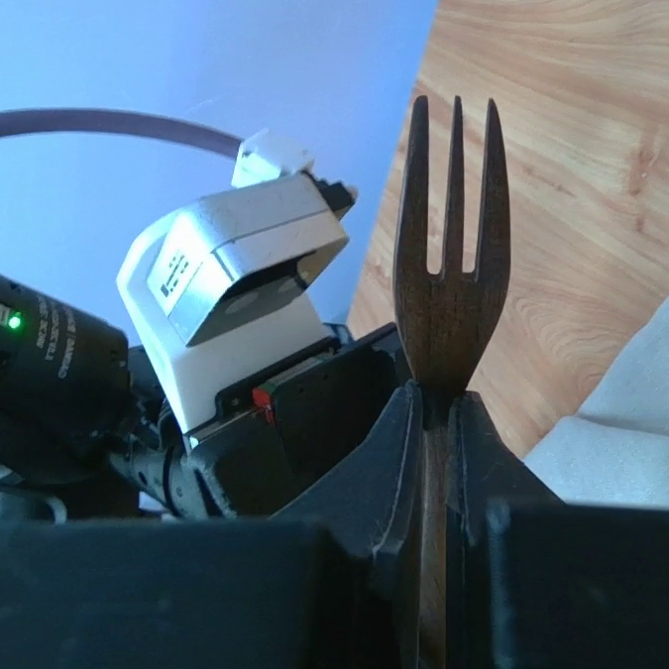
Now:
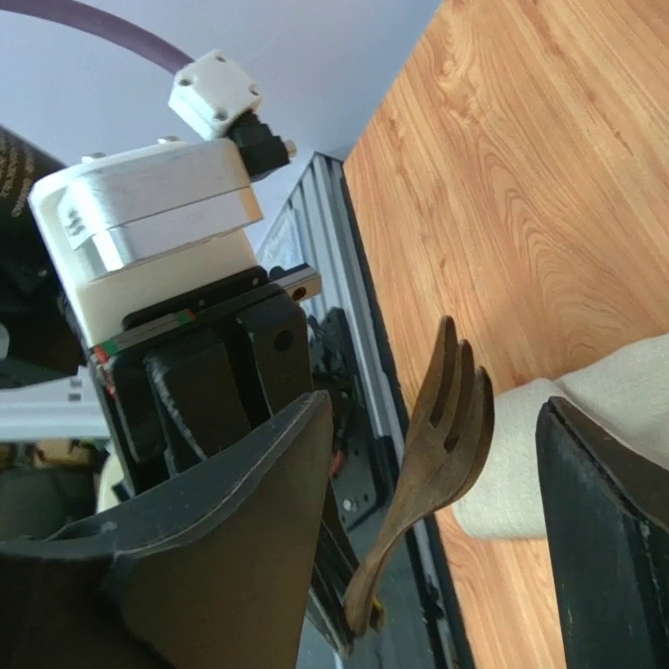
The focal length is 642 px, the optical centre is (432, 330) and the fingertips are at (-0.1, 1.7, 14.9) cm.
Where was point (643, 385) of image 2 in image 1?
[648, 374]
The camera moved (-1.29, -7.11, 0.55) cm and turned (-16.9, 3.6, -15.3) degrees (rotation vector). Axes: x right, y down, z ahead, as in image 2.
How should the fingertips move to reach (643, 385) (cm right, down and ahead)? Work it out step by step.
Match in image 1: (648, 374)
Lens distortion: small
With the camera's turn undone = (648, 374) rotated by (16.9, -3.6, 15.3) degrees = (612, 236)
Disparity in y = 236 − 385 = -149 px
Pixels from centre = 236 − 330 = -94 px
Depth = (focal length × move down − pixels from centre × move ahead) / disparity = (642 × (-7.11) − (-94) × 0.55) / (-149) = (-4564.62 − (-51.7)) / (-149) = -4512.92 / (-149) = 30.3 cm
Right of the camera = (x − centre x) × depth / focal length = (643 − 432) × 30.3 / 642 = 10.0 cm
Down from the camera = (y − centre y) × depth / focal length = (385 − 330) × 30.3 / 642 = 2.6 cm
Offset = (right, down, depth) − fingertips = (10.0, 2.6, 30.3) − (-0.1, 1.7, 14.9) = (10.1, 0.9, 15.4) cm
Would the fingertips close on that exact spot? no
